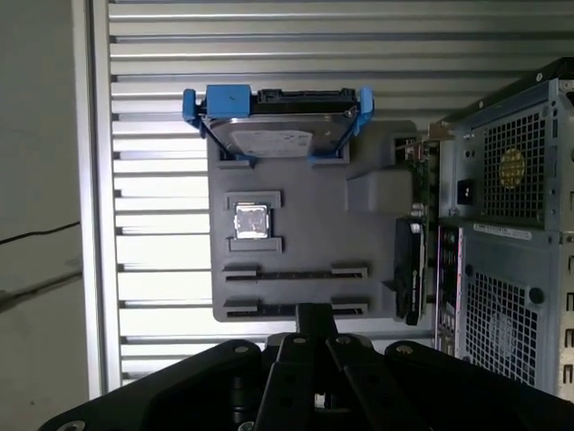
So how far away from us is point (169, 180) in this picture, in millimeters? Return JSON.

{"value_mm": 374}

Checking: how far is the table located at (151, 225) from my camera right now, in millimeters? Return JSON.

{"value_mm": 376}

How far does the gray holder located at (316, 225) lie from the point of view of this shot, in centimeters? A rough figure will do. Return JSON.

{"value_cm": 37}

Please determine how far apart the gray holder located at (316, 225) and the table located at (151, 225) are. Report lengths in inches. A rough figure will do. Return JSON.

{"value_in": 7}

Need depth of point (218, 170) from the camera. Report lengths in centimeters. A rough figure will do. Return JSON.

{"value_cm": 37}

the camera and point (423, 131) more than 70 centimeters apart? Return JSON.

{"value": false}

